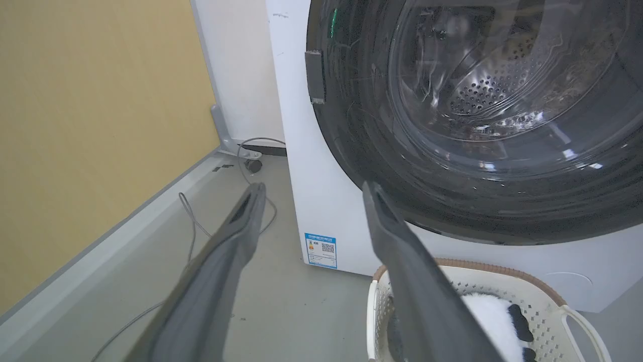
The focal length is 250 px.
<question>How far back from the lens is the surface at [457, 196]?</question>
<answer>34.9 cm</answer>
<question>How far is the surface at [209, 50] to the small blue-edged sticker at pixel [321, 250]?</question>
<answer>82.9 cm</answer>
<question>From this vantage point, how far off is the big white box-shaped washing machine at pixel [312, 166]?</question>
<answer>41.7 cm</answer>
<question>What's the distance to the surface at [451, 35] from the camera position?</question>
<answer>29.7 cm</answer>
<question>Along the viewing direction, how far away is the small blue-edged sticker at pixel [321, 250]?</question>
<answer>54.2 cm</answer>
